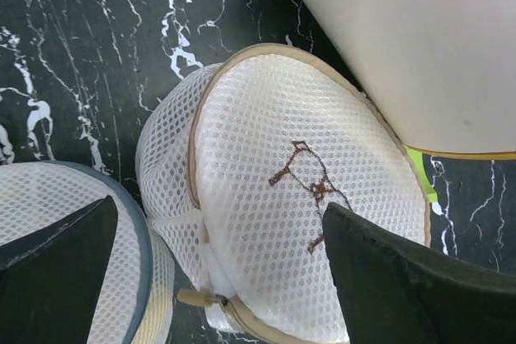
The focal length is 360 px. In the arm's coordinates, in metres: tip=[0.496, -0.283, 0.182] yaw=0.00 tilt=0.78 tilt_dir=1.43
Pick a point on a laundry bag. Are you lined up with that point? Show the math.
Laundry bag: pixel (269, 143)
Spot straight below the gripper: (216, 203)
Offset right in the picture ≈ 0.029 m
Offset up in the picture ≈ 0.023 m
Picture right, in the arm's axes = (cos(yaw), sin(yaw)) = (cos(0.00), sin(0.00)) = (1.000, 0.000)
Picture up, in the arm's axes = (-sin(yaw), cos(yaw)) = (0.000, 1.000)
Move = offset right × picture right + offset up × picture up = 0.029 × (1.000, 0.000) + 0.023 × (0.000, 1.000) = (0.029, 0.023) m
Goal = tip + move = (0.496, -0.283) + (0.029, 0.023) = (0.525, -0.260) m
Length of the move = √(0.029² + 0.023²) = 0.037 m
Lined up (within 0.02 m)? 0.037 ≥ 0.02, so no
